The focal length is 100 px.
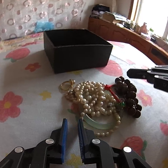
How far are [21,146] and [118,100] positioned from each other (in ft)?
0.491

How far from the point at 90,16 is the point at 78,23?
0.358m

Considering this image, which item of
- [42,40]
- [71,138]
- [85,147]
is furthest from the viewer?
[42,40]

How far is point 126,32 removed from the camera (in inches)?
51.74

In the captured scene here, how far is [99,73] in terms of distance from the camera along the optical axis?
216mm

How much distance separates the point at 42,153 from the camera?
0.172 ft

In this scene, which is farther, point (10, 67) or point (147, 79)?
point (10, 67)

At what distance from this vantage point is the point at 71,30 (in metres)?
0.258

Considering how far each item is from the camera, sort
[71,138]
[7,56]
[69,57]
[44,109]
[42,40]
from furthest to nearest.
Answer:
[42,40] → [7,56] → [69,57] → [44,109] → [71,138]

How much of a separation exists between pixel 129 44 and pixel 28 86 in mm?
482

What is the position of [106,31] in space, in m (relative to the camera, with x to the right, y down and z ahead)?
(0.438, -0.972, 1.660)

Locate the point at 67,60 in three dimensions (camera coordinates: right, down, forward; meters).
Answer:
(-0.029, -0.044, 0.179)

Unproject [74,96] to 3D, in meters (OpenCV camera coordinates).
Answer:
(-0.015, 0.019, 0.151)

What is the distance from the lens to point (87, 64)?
21.1cm

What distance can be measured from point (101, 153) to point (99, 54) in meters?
0.184

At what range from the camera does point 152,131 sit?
0.134 m

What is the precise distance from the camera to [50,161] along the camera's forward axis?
5.3 centimetres

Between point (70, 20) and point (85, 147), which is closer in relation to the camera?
point (85, 147)

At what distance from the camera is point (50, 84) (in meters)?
0.170

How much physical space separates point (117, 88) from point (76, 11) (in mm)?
2165

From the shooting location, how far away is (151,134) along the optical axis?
0.422 feet

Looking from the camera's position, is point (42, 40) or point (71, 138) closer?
point (71, 138)

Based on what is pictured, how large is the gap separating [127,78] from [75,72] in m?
0.121
